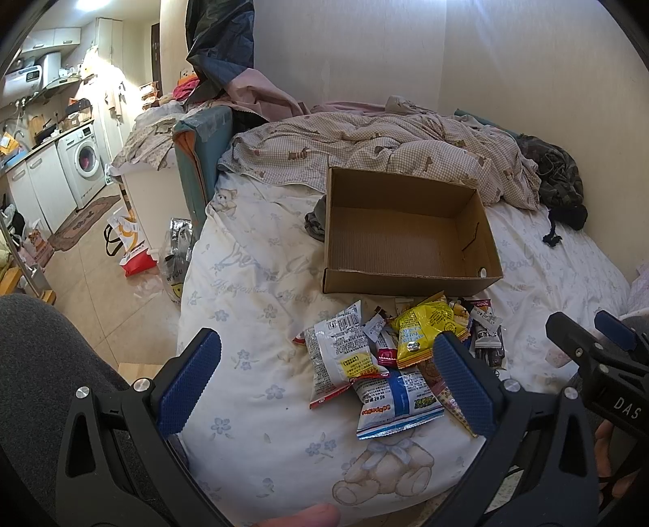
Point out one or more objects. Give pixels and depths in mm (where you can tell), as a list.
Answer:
- teal board (203, 162): 539 mm
- floor (101, 278)
- yellow bag (422, 330): 257 mm
- silver bag (341, 353): 255 mm
- empty brown cardboard box (406, 239): 450 mm
- washing machine (83, 162)

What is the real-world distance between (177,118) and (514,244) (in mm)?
1092

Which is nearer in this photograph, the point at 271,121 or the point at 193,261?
the point at 193,261

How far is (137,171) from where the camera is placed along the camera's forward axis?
66.6 cm

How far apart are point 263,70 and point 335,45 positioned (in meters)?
0.53

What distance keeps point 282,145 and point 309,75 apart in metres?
1.09

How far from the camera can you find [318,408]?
24.9 centimetres

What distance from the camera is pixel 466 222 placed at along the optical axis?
434 mm

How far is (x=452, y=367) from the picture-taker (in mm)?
85

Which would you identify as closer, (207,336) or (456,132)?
(207,336)

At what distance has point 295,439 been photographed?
0.711 feet

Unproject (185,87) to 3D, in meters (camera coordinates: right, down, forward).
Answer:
(-0.662, -0.813, 0.826)

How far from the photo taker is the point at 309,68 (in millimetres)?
1338

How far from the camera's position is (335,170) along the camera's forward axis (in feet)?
1.27

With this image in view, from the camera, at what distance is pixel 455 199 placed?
426 millimetres

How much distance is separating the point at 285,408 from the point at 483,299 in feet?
1.21

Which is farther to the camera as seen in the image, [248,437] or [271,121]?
[271,121]

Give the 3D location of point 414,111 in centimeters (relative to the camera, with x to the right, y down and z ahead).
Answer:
(51.1, -86.0, 119.6)
